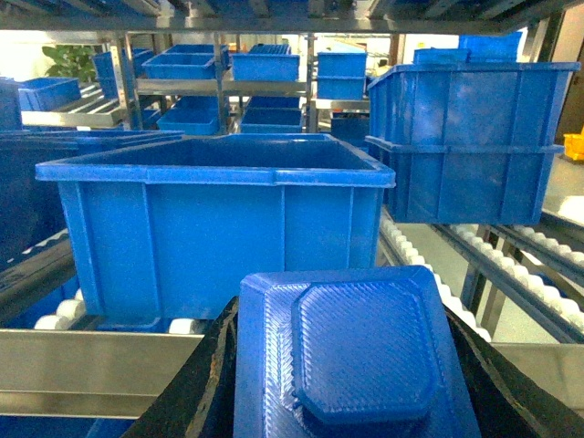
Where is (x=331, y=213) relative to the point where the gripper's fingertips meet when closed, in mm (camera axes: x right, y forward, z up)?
(22, 261, 35)

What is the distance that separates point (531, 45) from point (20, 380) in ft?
3.981

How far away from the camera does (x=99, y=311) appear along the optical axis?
39.6 centimetres

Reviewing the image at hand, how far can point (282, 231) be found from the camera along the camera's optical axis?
364mm

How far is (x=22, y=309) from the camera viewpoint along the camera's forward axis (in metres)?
0.452

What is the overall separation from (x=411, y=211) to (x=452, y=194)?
9.2 centimetres

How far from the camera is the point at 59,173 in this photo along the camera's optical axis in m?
0.341

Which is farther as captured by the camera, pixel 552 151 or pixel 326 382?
pixel 552 151

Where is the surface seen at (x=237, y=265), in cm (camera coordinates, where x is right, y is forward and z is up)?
(-6.4, 38.1, -4.1)

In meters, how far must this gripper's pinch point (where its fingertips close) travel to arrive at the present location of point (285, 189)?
0.257

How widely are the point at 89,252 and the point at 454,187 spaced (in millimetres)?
690

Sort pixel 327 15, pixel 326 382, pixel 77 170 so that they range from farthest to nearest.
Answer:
pixel 327 15, pixel 77 170, pixel 326 382

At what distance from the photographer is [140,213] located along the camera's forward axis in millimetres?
360

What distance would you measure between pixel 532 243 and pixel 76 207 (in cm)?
79.1

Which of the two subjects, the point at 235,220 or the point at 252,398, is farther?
the point at 235,220

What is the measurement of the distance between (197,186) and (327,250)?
141mm

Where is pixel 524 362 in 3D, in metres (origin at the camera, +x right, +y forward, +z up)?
(0.213, 0.348, -0.129)

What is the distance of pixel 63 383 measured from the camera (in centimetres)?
35.2

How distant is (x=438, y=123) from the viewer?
0.748 m

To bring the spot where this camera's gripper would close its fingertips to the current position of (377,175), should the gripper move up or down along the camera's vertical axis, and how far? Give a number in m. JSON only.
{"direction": "up", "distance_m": 0.070}

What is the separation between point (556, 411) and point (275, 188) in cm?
30.2

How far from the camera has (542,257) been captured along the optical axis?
70.8 cm

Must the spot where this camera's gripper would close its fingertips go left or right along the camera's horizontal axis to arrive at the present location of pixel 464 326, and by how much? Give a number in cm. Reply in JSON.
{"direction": "right", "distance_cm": 2.5}

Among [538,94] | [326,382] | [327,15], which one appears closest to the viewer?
[326,382]

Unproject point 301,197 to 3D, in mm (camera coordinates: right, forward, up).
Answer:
(2, 353, 28)

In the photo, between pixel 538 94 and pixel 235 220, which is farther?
pixel 538 94

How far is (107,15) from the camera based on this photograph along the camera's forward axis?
3.544 ft
